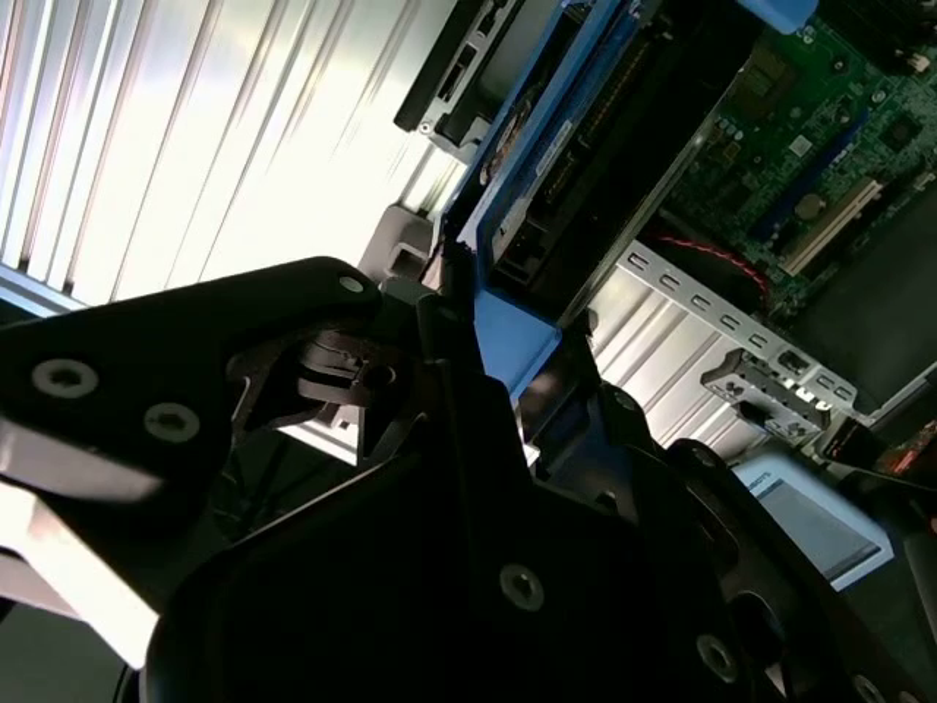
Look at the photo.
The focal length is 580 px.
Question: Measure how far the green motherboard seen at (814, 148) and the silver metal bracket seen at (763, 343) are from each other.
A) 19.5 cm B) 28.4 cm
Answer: A

